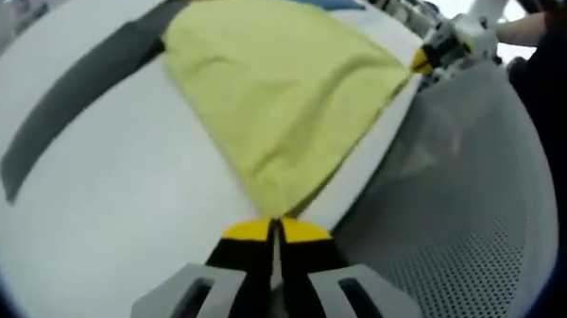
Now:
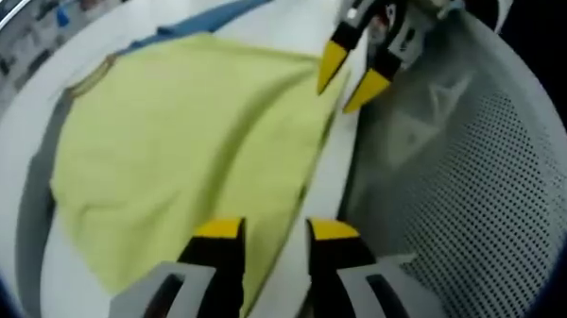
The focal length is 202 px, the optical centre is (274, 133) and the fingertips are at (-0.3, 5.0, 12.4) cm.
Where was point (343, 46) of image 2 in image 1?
[427, 56]
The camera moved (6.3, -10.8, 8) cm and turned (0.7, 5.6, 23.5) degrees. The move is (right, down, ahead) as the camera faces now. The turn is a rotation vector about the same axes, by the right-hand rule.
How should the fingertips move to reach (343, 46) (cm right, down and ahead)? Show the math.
Same point in image 1: (427, 56)
Lens distortion: too large to triangulate
Depth by eye ≈ 14.7 cm
Right of the camera ≈ 5.6 cm
Down from the camera ≈ -7.1 cm
Offset = (right, down, depth) - fingertips = (5.6, -7.1, 14.7) - (-0.3, 5.0, 12.4) = (5.9, -12.1, 2.3) cm
Between the fingers? no
